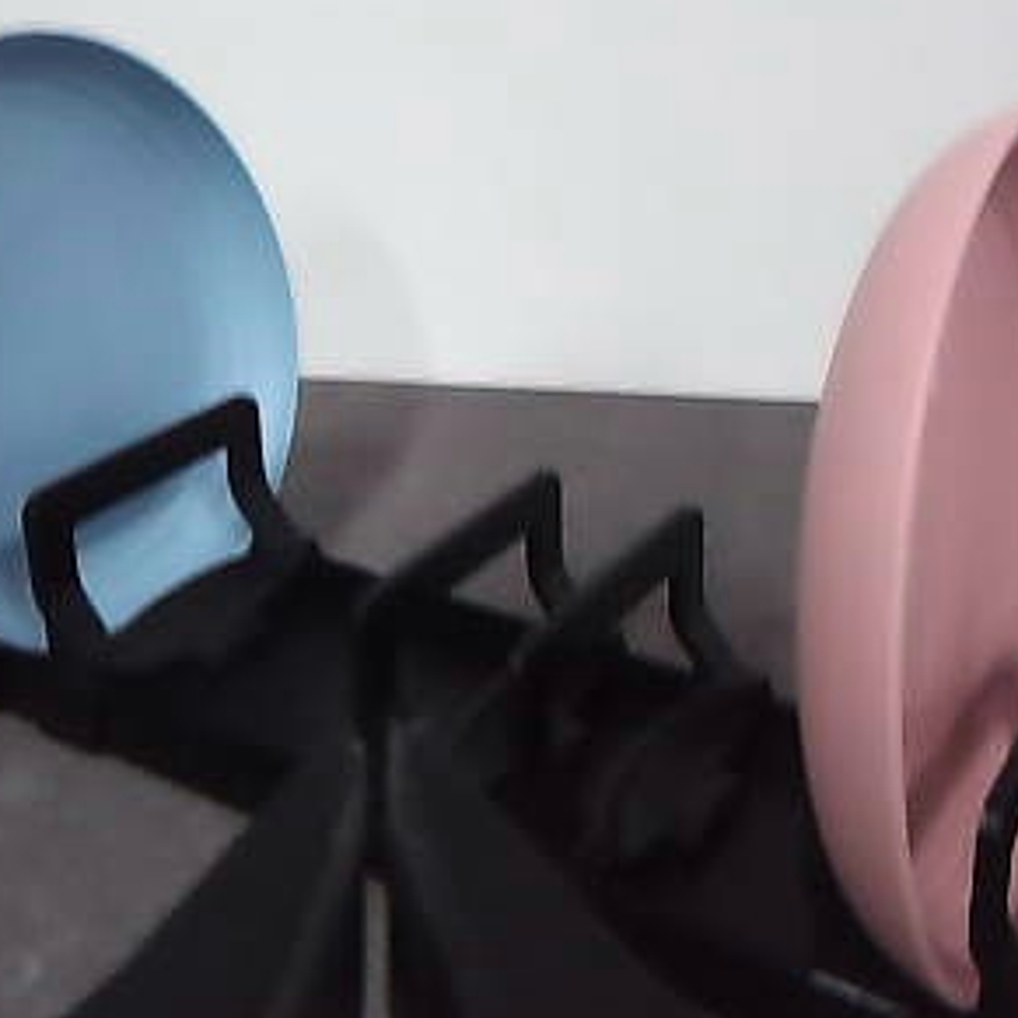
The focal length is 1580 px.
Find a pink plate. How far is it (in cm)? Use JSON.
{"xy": [974, 428], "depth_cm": 38.9}
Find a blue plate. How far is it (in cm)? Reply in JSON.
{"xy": [47, 267], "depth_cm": 52.8}
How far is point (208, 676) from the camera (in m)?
0.504
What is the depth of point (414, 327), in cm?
76.5
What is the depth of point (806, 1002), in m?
0.356
